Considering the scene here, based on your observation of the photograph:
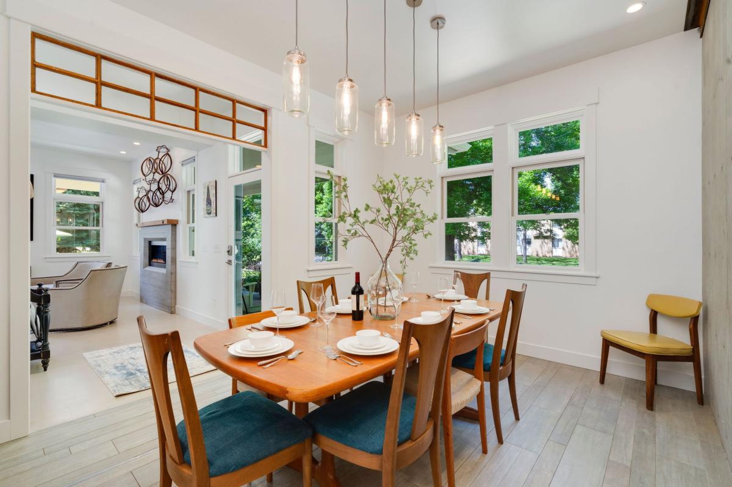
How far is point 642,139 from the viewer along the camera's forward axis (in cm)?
299

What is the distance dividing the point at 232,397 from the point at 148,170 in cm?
635

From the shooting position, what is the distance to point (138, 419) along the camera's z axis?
93.3 inches

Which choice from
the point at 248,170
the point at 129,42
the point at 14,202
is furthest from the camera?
the point at 248,170

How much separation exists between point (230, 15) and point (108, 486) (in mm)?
3173

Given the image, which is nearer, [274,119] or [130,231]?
[274,119]

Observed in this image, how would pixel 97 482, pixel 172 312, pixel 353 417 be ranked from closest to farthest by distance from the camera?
1. pixel 353 417
2. pixel 97 482
3. pixel 172 312

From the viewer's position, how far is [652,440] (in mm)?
2086

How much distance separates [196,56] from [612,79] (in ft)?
12.5

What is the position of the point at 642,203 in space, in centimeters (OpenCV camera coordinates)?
(245, -36, 299)

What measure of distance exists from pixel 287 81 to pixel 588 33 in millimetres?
2668

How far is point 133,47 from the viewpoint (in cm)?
260

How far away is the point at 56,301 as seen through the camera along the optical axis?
450 cm

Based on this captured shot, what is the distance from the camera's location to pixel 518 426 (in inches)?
88.5

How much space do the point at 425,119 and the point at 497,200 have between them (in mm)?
1509

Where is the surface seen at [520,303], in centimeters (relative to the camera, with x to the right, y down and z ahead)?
(96, 37, 210)

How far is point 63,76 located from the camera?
2.35 m

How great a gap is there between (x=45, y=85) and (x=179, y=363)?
7.96 ft

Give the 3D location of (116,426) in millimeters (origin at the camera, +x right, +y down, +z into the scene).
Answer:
(-1678, 1234, 2268)

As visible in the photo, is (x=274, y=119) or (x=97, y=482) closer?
(x=97, y=482)

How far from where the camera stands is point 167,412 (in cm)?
115

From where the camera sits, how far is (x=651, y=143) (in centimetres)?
295

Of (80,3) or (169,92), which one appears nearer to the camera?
(80,3)
